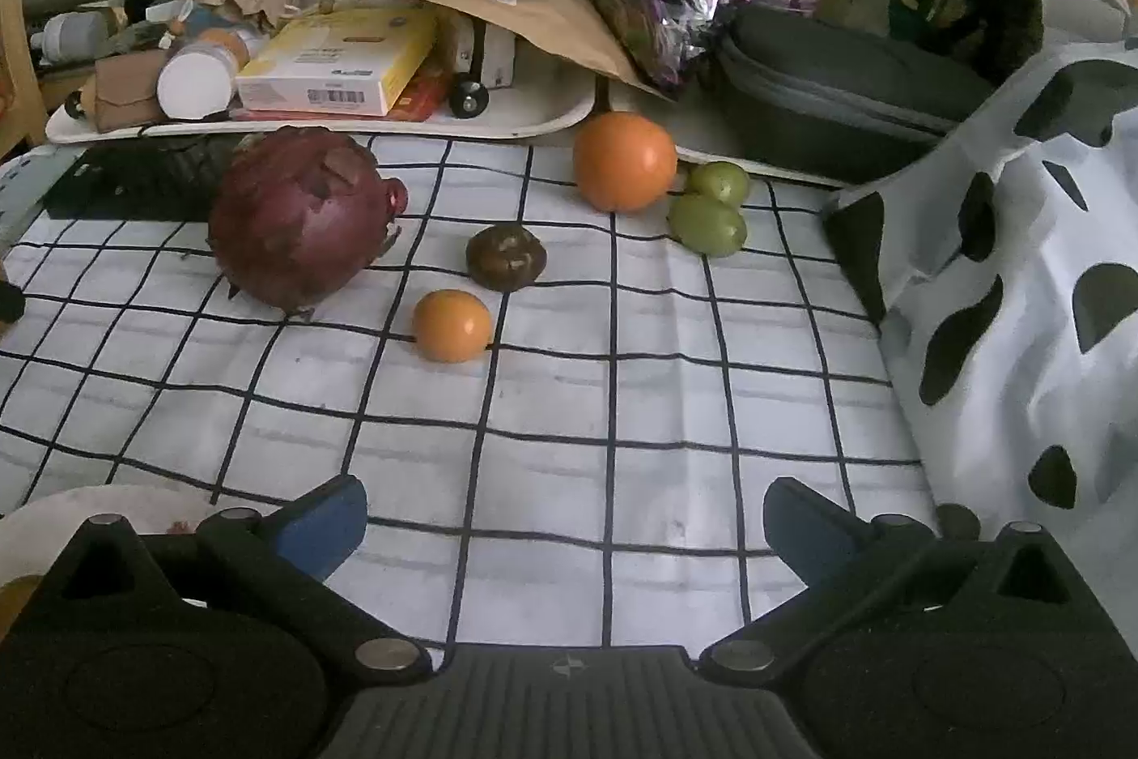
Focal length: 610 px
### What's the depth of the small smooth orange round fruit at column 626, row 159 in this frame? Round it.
The camera is 28 cm from the small smooth orange round fruit at column 626, row 159.

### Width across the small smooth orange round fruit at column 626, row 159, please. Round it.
Roughly 5 cm.

